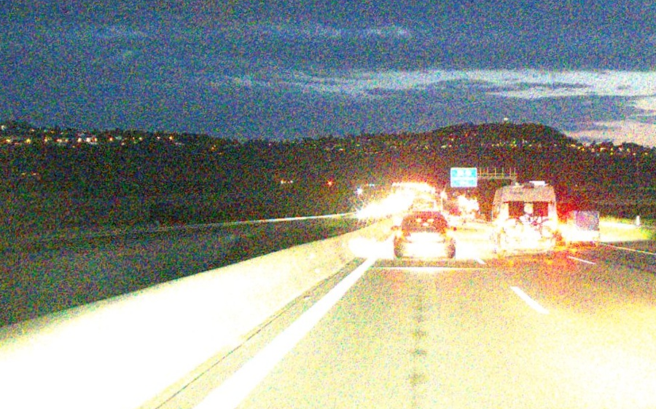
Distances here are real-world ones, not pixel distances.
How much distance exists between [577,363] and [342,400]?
11.3 ft

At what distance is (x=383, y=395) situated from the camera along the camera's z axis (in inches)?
393

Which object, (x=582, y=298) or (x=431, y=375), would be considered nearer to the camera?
(x=431, y=375)

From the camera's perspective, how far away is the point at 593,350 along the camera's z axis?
1313 centimetres

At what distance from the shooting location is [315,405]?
9.34m

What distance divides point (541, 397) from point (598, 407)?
565mm

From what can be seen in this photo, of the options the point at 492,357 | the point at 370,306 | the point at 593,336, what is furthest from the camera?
the point at 370,306

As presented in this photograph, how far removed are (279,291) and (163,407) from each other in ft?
31.9

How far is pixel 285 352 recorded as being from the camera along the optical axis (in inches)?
510

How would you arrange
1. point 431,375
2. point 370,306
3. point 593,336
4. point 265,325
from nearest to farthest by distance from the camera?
1. point 431,375
2. point 593,336
3. point 265,325
4. point 370,306

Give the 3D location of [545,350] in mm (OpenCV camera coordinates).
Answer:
(2447, 1572, 13083)

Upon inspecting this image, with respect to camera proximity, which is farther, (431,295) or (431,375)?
(431,295)

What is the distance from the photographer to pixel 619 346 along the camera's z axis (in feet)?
44.3

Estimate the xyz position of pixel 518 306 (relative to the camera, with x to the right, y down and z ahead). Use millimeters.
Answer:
(3154, 1610, 19314)

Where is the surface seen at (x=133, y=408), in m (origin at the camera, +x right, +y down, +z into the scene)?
(-1.44, 1.46, 8.99)

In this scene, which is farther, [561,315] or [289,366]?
[561,315]

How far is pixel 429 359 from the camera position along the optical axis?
1226 cm

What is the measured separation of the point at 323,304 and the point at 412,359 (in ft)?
24.1

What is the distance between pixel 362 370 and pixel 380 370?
0.18 m

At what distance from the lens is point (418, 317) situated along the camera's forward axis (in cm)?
1715

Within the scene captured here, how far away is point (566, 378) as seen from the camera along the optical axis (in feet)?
35.7

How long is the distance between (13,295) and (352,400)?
8.50 m

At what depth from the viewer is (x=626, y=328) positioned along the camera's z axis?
15.6 meters
